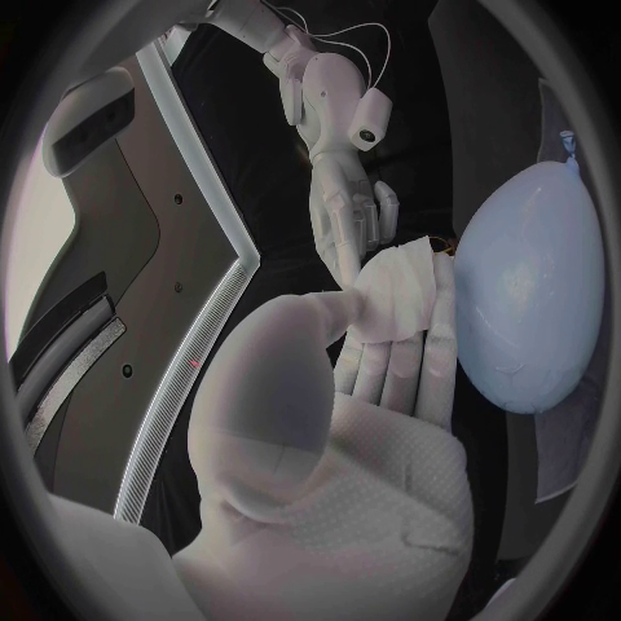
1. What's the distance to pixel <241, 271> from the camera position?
Approx. 150.4 centimetres
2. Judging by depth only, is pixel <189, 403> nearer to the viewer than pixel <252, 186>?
Yes
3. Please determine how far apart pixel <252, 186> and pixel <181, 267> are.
Approx. 74.0 centimetres
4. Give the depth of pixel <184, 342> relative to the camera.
Approx. 111.9 centimetres
